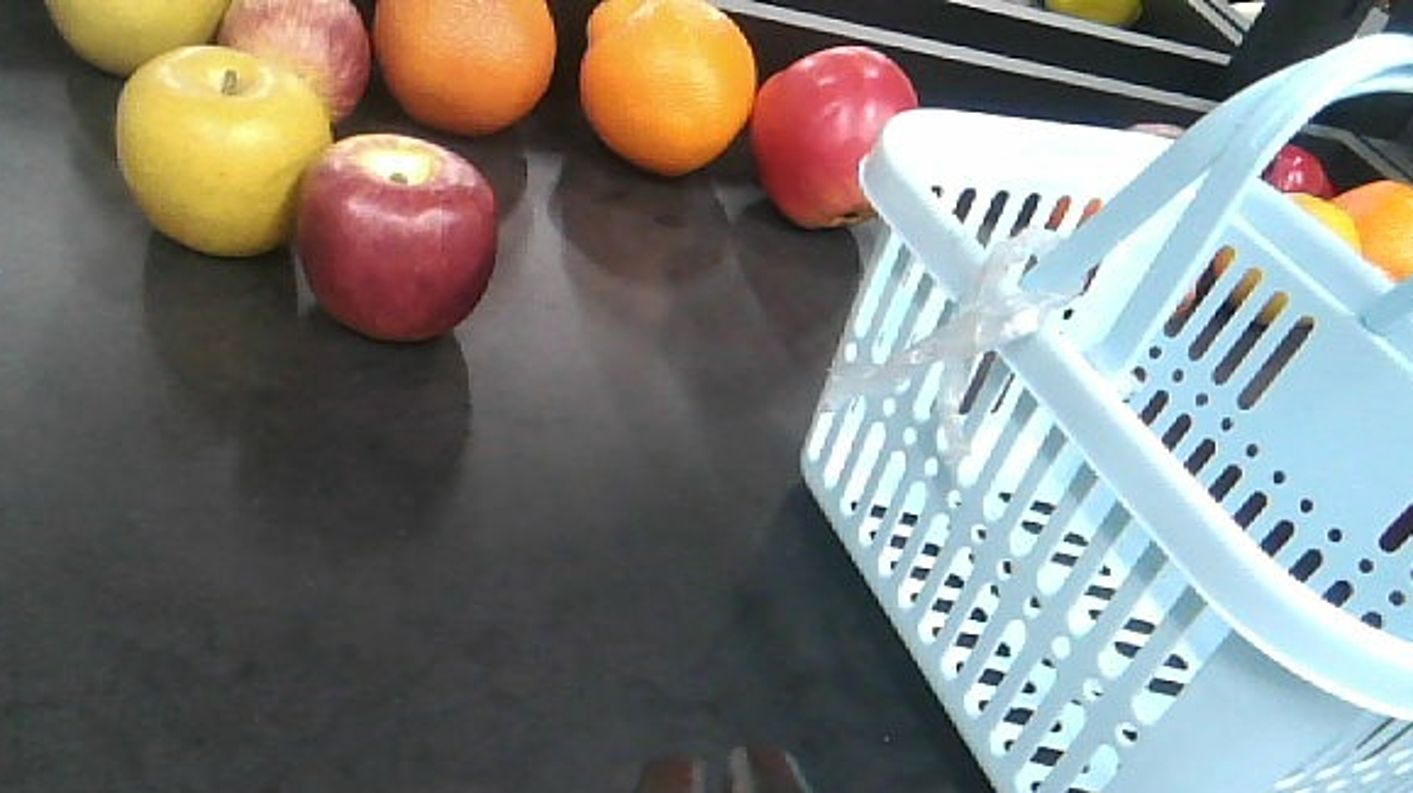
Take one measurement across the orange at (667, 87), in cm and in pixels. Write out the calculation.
Real size ≈ 9.4 cm
Edges: (582, 87), (755, 87)
Apparent size = 755 - 582 = 173 px
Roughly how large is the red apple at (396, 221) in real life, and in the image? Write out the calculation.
Real size ≈ 8.2 cm
Edges: (396, 135), (396, 340)
Apparent size = 340 - 135 = 205 px
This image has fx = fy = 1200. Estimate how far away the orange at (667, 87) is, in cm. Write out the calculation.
Depth = focal length * real size / apparent size = 1200 * 9.4 / 173 = 65.2 cm
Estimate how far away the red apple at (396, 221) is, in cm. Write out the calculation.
Depth = focal length * real size / apparent size = 1200 * 8.2 / 205 = 48.0 cm
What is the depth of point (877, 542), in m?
0.458
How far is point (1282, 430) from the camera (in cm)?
49.0
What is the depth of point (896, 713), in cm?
43.9
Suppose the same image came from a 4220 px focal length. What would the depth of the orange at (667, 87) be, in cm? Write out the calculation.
Depth = focal length * real size / apparent size = 4220 * 9.4 / 173 = 229.3 cm
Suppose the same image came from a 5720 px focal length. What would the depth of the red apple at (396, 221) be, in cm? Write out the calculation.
Depth = focal length * real size / apparent size = 5720 * 8.2 / 205 = 228.8 cm
